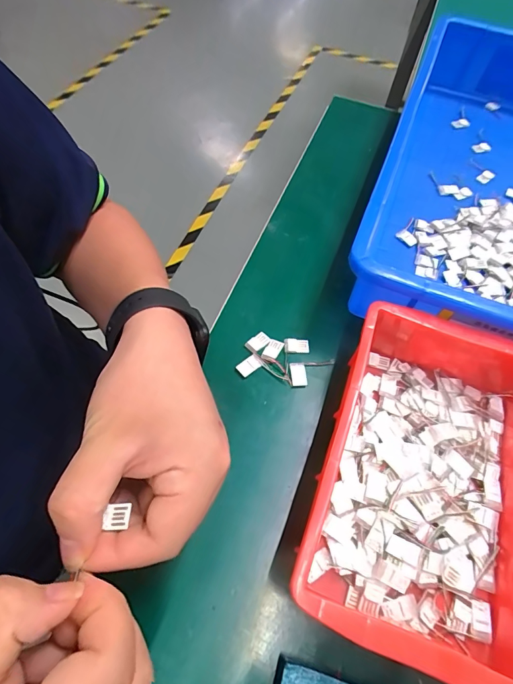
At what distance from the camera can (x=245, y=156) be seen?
1489 millimetres

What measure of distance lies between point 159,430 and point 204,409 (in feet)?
0.083

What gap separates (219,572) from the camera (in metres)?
0.241

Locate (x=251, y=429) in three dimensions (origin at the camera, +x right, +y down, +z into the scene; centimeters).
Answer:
(-0.4, 6.5, 28.4)

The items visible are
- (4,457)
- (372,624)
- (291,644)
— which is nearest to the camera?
(372,624)

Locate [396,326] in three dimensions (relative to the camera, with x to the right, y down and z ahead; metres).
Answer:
(0.112, -0.013, 0.309)

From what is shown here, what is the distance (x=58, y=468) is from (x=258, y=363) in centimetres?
18.0

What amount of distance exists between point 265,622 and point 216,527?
0.060m

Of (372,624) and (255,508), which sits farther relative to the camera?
(255,508)

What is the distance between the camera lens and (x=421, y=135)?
460 mm

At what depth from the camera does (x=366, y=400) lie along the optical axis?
0.950 feet

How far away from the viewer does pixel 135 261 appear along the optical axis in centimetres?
29.4

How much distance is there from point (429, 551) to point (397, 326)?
0.159m

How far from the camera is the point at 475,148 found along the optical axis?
0.431 meters

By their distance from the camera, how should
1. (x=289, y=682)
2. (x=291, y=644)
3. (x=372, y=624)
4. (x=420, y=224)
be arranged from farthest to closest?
(x=420, y=224), (x=291, y=644), (x=289, y=682), (x=372, y=624)

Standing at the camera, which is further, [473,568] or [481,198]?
[481,198]

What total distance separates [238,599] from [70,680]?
0.407 ft

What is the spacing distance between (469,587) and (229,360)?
0.213 metres

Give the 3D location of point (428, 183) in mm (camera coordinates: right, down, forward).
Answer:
(184, -170, 413)

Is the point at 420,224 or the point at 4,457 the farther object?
the point at 420,224

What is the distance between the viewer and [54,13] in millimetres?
1507

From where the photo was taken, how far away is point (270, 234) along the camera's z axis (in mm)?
377

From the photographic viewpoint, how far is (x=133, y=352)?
201 millimetres
